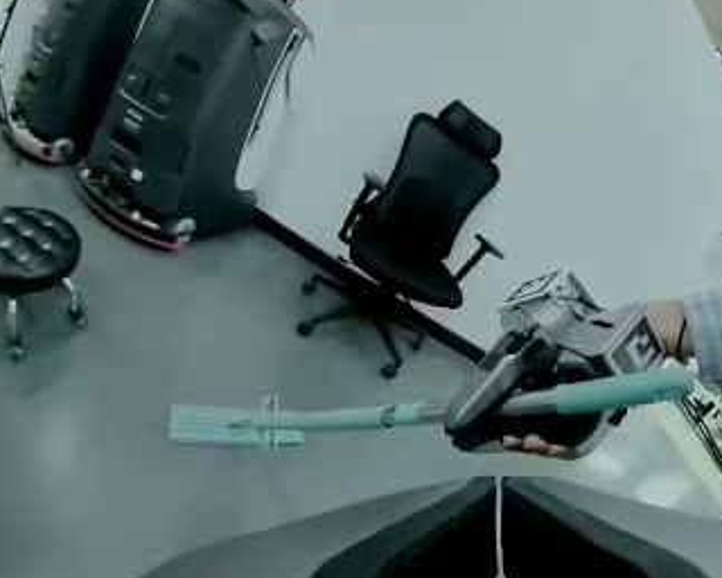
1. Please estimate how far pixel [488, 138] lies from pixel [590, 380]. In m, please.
1.648 m
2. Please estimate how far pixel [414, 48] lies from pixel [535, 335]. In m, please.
1.817 m
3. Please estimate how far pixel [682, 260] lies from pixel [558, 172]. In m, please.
1.001 m
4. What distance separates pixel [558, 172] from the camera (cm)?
155.0 cm
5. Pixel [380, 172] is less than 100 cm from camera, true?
no
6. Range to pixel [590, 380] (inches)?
8.2 in
